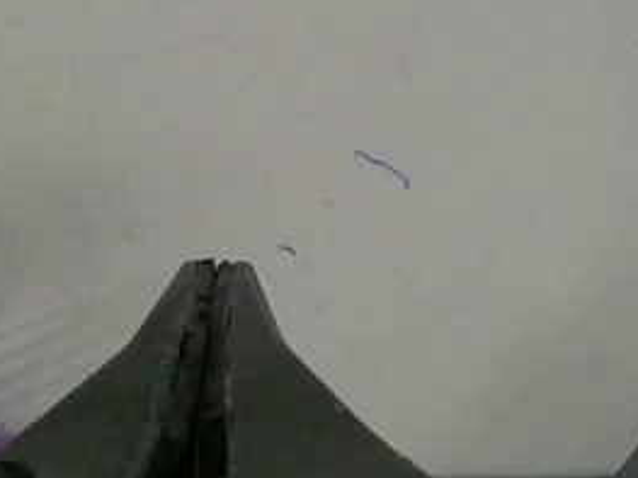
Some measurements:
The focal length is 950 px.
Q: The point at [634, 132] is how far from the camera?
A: 0.376m
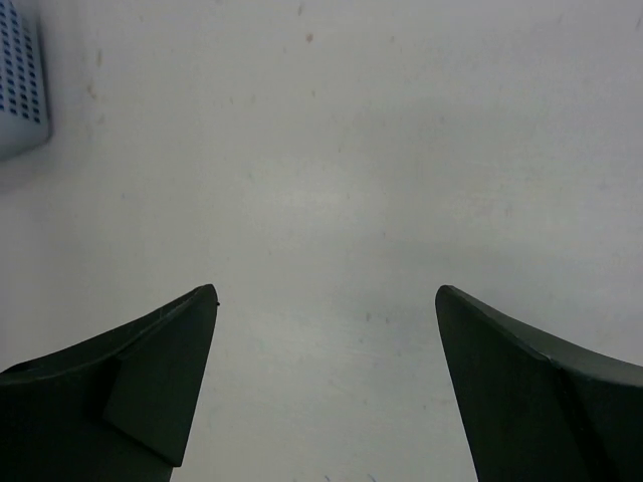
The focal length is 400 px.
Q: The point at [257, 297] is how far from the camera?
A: 0.343m
